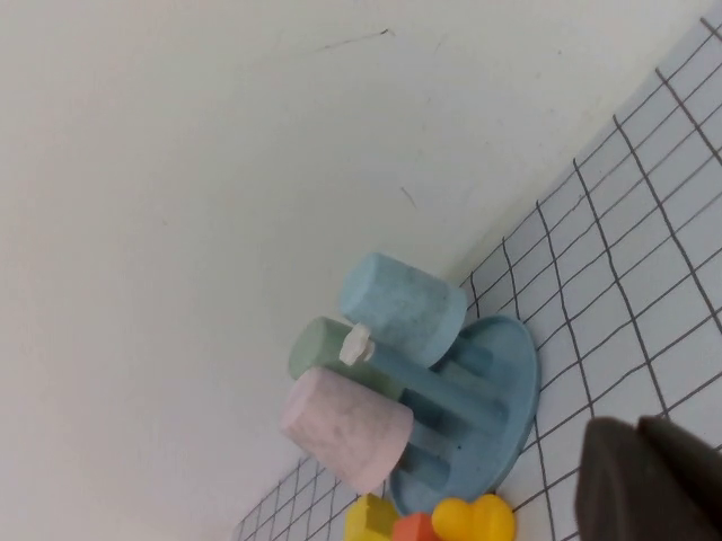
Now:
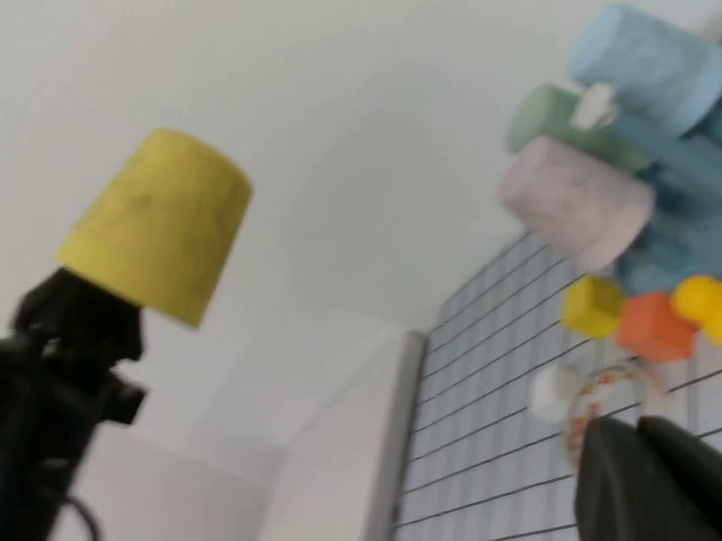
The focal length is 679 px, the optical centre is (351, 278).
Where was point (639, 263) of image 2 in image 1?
[409, 481]
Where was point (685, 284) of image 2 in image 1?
[440, 507]
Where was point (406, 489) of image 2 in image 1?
out of view
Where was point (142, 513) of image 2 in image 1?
out of view
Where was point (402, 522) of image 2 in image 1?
out of view
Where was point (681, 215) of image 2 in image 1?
[441, 436]
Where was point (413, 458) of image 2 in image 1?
out of view
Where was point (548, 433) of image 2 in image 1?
out of view
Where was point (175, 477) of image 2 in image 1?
out of view
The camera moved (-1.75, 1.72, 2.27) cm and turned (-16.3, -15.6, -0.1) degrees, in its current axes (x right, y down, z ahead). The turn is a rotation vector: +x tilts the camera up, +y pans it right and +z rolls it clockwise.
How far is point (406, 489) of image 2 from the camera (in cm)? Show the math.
Match in image 1: out of view, so can't triangulate
Depth ≈ 80.6 cm
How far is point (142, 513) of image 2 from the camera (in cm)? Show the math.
Match in image 1: out of view, so can't triangulate
Depth ≈ 135.7 cm
